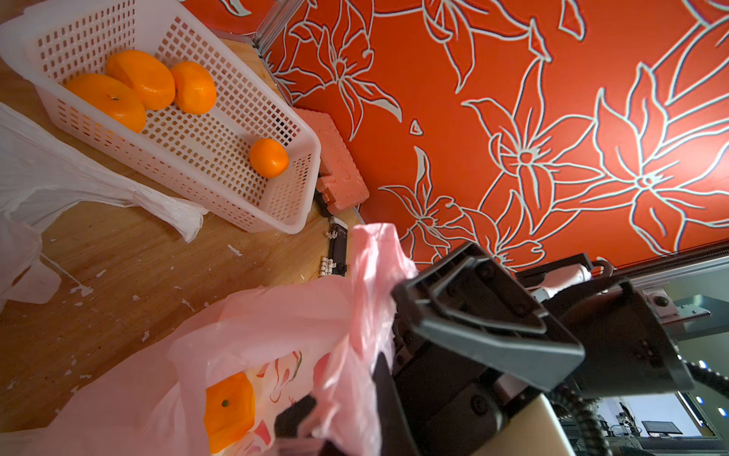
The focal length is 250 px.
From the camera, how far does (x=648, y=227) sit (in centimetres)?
60.3

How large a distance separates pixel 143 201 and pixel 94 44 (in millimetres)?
193

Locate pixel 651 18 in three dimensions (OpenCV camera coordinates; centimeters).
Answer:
(53.2, -35.5, 47.8)

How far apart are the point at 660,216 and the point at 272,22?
1078mm

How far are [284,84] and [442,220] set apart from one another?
62.4cm

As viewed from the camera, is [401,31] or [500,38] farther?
[401,31]

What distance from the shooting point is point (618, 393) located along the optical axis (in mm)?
177

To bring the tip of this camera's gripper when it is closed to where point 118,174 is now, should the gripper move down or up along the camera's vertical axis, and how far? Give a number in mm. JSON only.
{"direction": "up", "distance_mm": 103}

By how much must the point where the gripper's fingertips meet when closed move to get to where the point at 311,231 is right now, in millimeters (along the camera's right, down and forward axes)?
(-132, -26, 494)

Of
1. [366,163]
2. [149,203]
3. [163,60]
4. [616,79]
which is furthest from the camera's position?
[366,163]

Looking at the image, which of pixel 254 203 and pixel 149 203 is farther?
pixel 254 203

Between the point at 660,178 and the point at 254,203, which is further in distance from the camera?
the point at 660,178

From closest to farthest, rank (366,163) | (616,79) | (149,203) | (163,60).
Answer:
(149,203), (163,60), (616,79), (366,163)

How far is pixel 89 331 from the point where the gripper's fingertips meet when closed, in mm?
347

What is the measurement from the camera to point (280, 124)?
0.543 meters

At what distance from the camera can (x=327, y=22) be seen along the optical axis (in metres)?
0.682

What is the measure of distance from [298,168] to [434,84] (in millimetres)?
400

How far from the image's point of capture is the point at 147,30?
1.313 ft

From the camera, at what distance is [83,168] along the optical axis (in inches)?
11.82

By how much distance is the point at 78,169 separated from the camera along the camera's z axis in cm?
30.0

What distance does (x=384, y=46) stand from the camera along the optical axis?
656mm

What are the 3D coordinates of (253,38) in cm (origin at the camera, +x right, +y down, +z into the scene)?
(-33.3, -49.0, 73.4)

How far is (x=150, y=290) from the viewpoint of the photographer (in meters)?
0.321

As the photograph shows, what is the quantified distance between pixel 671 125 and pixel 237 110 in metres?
0.883

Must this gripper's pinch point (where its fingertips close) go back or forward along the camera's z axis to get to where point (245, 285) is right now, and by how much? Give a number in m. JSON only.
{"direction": "forward", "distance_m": 0.322}

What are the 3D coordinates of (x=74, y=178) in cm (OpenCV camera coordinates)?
(-34.6, -4.6, 29.9)

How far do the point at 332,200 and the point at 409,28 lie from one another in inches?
17.06
